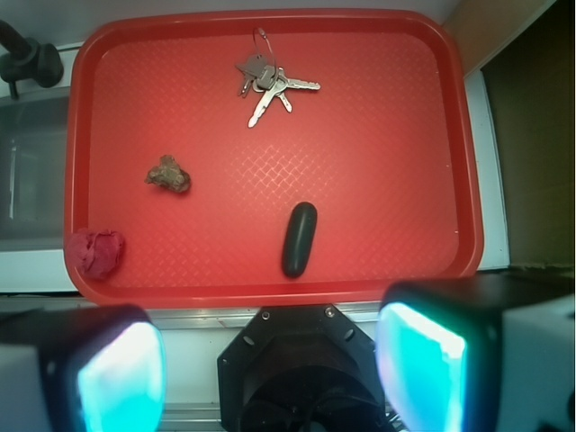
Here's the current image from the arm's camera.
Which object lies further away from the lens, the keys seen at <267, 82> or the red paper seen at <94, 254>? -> It's the keys.
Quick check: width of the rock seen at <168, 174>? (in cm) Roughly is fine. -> Something like 4 cm.
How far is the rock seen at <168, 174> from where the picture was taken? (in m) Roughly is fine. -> Maybe 0.27 m.
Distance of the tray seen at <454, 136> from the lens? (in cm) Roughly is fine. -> Looks like 30 cm.
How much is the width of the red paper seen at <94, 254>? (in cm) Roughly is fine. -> My estimate is 4 cm.
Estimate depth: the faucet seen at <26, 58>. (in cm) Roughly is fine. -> Maybe 28 cm.
